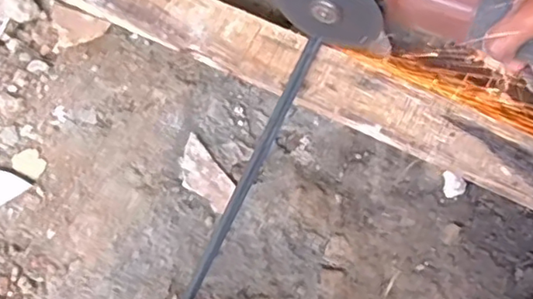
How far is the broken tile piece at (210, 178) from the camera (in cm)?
57.5
